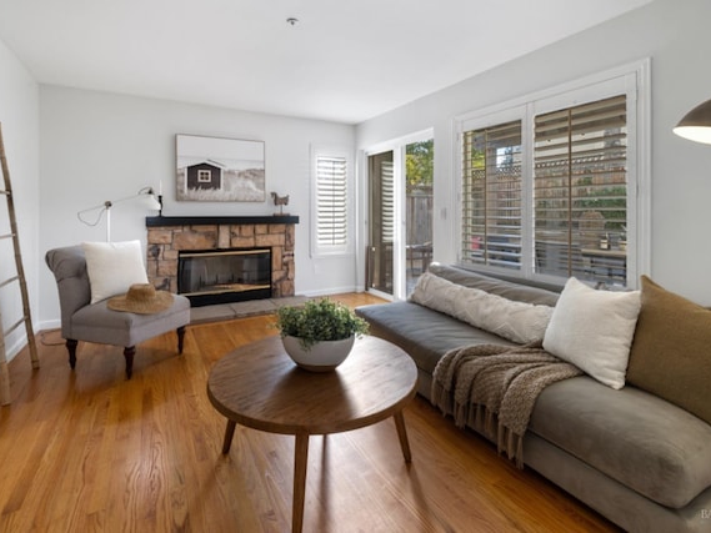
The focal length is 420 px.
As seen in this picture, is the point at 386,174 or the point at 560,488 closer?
the point at 560,488

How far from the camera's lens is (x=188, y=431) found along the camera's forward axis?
2213 millimetres

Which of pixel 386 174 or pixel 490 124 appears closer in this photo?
pixel 490 124

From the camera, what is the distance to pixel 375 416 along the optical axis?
1487 millimetres

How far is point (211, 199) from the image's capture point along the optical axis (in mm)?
4918

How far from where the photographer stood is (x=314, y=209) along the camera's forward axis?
564 cm

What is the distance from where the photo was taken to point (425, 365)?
2.47 m

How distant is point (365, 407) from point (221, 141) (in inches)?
167

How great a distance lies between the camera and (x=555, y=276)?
320 cm

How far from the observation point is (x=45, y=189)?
4.10m

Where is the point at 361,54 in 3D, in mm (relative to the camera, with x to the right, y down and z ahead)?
(48, -1704, 3336)

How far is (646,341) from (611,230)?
1167 millimetres

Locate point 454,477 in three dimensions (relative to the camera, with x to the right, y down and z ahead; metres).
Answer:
(0.44, 0.94, 1.85)

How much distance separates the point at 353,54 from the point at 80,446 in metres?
3.21

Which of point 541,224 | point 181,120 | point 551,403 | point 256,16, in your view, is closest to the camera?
point 551,403

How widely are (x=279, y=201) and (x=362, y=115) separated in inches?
60.9

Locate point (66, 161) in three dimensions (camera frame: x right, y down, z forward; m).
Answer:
(-2.95, -1.07, 4.17)

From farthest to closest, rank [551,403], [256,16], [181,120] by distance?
[181,120], [256,16], [551,403]

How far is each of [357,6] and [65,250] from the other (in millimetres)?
2755

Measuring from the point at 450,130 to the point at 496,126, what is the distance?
0.59 m

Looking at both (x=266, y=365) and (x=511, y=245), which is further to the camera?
(x=511, y=245)

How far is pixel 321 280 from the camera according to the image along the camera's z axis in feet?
19.0

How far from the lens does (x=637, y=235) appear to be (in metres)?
2.67
